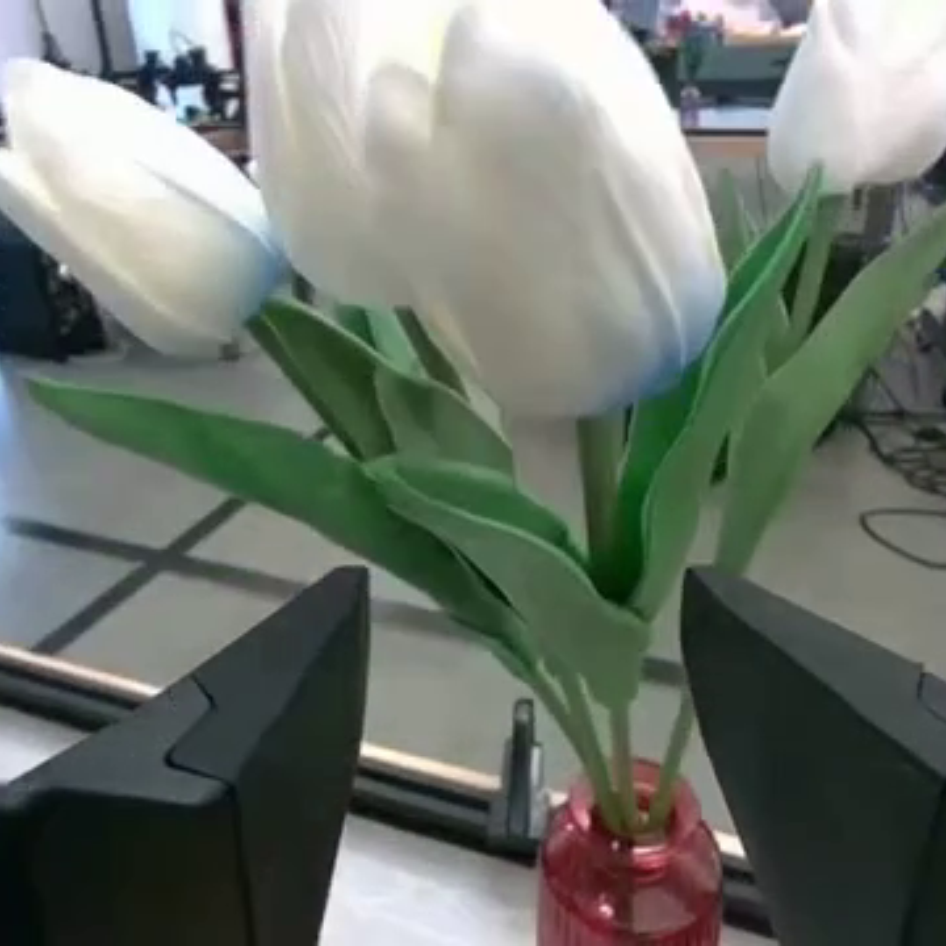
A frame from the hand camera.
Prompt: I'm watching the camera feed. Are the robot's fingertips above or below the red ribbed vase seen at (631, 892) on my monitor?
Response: above

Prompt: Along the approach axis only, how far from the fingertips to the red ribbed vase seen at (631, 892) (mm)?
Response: 66

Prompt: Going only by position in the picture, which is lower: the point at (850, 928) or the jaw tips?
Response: the point at (850, 928)

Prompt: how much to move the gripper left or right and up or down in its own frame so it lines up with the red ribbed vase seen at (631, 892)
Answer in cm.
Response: right by 3.1 and down by 11.8

